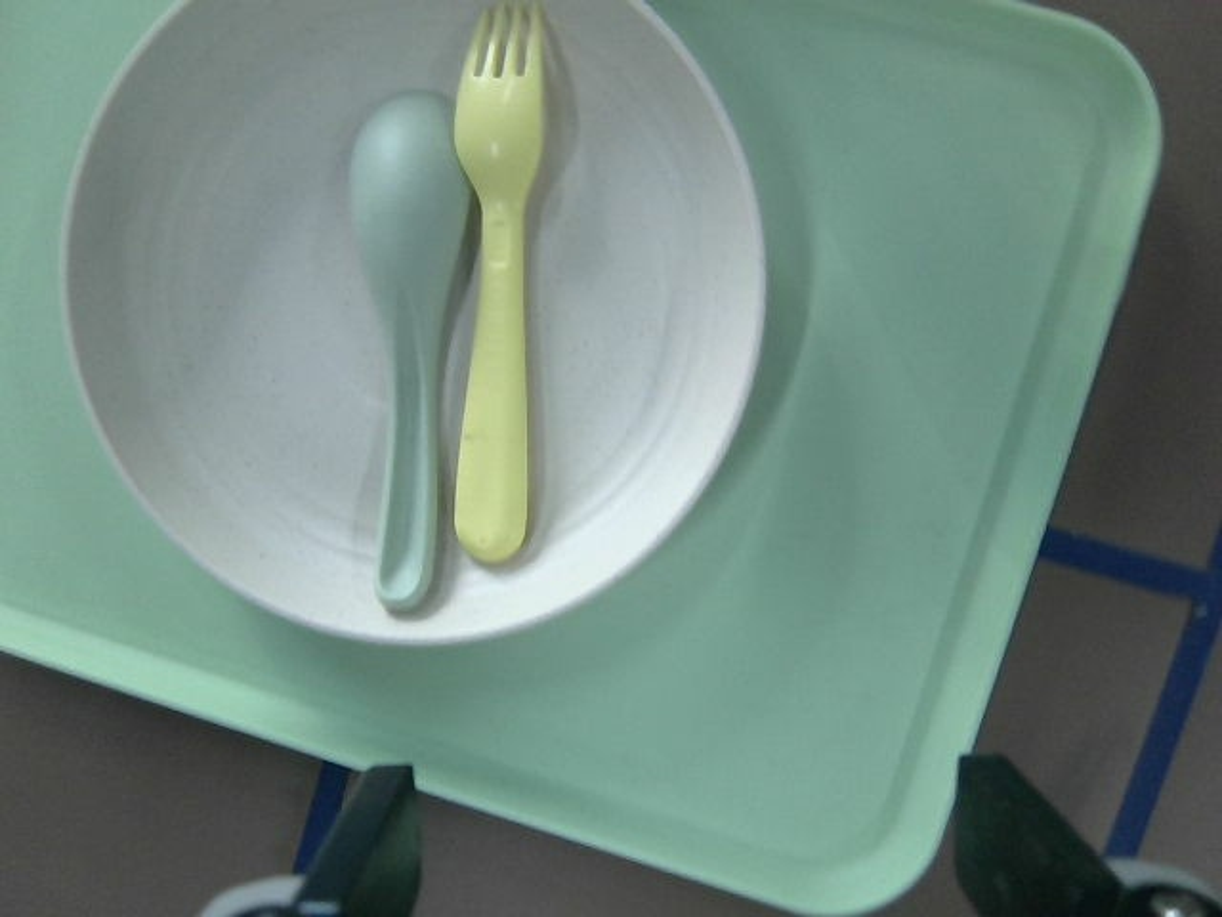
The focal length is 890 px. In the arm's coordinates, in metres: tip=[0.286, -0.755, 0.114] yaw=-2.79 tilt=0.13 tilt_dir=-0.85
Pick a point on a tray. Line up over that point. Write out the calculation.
Tray: at (749, 721)
Going straight down, the gripper lands at: (675, 653)
Gap right in the picture ≈ 0.022 m
Gap up in the picture ≈ -0.022 m
Picture right, in the arm's axes = (cos(yaw), sin(yaw)) = (cos(-2.79), sin(-2.79)) = (-0.939, -0.344)
Picture up, in the arm's axes = (-sin(yaw), cos(yaw)) = (0.344, -0.939)
Move = gap right * picture right + gap up * picture up = 0.022 * (-0.939, -0.344) + (-0.022) * (0.344, -0.939) = (-0.028, 0.013) m
Goal = tip + move = (0.286, -0.755) + (-0.028, 0.013) = (0.258, -0.742) m
Length of the move = sqrt((-0.028)^2 + 0.013^2) = 0.031 m
Already lined up (within 0.02 m)? 0.031 >= 0.02, so no
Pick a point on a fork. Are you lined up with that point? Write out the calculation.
Fork: at (499, 113)
Going straight down, the gripper lands at: (675, 653)
Gap right in the picture ≈ -0.047 m
Gap up in the picture ≈ 0.158 m
Picture right, in the arm's axes = (cos(yaw), sin(yaw)) = (cos(-2.79), sin(-2.79)) = (-0.939, -0.344)
Picture up, in the arm's axes = (-sin(yaw), cos(yaw)) = (0.344, -0.939)
Move = gap right * picture right + gap up * picture up = -0.047 * (-0.939, -0.344) + 0.158 * (0.344, -0.939) = (0.098, -0.132) m
Goal = tip + move = (0.286, -0.755) + (0.098, -0.132) = (0.384, -0.887) m
Length of the move = sqrt(0.098^2 + (-0.132)^2) = 0.164 m
Lined up (within 0.02 m)? 0.164 >= 0.02, so no
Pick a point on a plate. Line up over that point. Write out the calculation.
Plate: at (231, 348)
Going straight down, the gripper lands at: (675, 653)
Gap right in the picture ≈ -0.131 m
Gap up in the picture ≈ 0.096 m
Picture right, in the arm's axes = (cos(yaw), sin(yaw)) = (cos(-2.79), sin(-2.79)) = (-0.939, -0.344)
Picture up, in the arm's axes = (-sin(yaw), cos(yaw)) = (0.344, -0.939)
Move = gap right * picture right + gap up * picture up = -0.131 * (-0.939, -0.344) + 0.096 * (0.344, -0.939) = (0.156, -0.045) m
Goal = tip + move = (0.286, -0.755) + (0.156, -0.045) = (0.442, -0.800) m
Length of the move = sqrt(0.156^2 + (-0.045)^2) = 0.162 m
Already lined up (within 0.02 m)? 0.162 >= 0.02, so no
